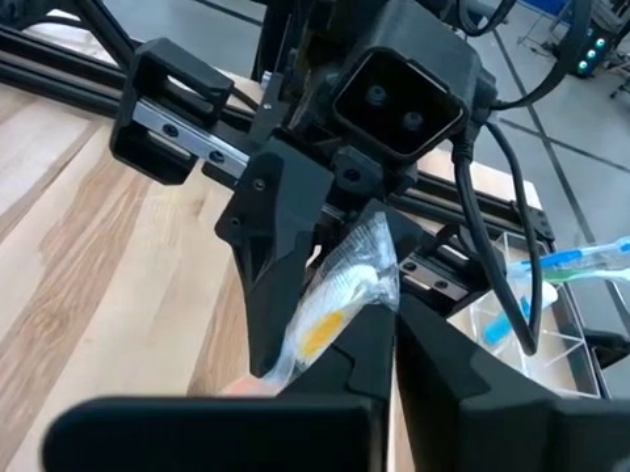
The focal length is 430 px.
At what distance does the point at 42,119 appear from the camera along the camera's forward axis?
1.548ft

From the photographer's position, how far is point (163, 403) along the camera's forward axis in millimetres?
37

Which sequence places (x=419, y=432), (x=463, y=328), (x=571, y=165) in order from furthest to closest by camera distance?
(x=571, y=165), (x=463, y=328), (x=419, y=432)

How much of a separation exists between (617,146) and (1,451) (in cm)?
419.2

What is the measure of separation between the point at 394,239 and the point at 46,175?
0.387 metres

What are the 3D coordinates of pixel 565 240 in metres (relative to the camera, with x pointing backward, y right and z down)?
(-2.258, 1.394, 0.026)

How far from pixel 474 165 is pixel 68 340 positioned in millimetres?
593

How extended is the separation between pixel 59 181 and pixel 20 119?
0.315ft

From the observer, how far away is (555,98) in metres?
3.576

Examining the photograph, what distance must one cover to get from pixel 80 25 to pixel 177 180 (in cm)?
51.8

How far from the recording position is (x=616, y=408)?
1.30 inches

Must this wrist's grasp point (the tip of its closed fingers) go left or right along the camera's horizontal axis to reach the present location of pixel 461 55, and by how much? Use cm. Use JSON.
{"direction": "right", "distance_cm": 3.9}

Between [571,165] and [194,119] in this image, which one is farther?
[571,165]

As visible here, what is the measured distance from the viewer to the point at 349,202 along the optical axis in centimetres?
19.1

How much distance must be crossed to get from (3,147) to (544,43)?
5.209 meters

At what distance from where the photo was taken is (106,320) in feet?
1.163

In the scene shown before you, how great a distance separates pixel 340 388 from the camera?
0.060 metres

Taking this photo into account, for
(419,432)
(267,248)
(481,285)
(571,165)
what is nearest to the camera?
(419,432)

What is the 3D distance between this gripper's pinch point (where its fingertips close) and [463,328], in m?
0.387

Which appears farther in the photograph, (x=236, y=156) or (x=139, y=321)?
(x=139, y=321)

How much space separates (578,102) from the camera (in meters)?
3.720

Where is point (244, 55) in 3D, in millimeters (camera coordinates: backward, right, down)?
(-2462, -393, -1023)

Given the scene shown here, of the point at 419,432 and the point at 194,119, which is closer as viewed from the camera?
the point at 419,432

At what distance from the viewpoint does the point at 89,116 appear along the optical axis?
496 mm

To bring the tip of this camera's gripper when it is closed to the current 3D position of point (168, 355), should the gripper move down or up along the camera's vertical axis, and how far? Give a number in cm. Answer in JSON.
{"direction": "down", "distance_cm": 7.7}

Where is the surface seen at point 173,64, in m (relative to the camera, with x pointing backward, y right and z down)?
(-0.159, -0.051, -0.062)

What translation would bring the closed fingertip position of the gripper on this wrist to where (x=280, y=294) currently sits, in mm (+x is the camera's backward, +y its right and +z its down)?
(-38, -32, 1)
